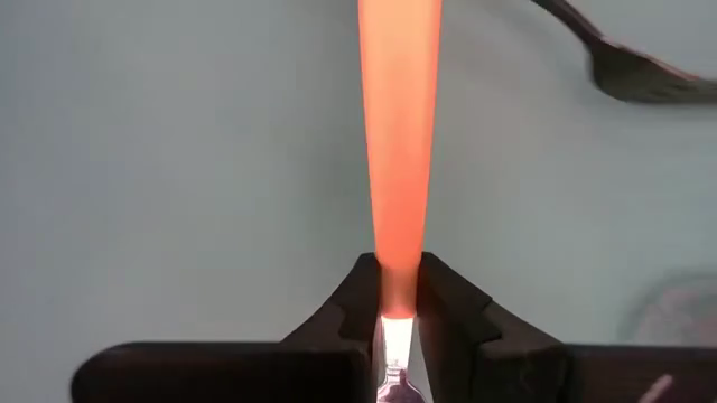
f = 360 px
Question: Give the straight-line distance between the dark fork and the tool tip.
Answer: About 10.7cm

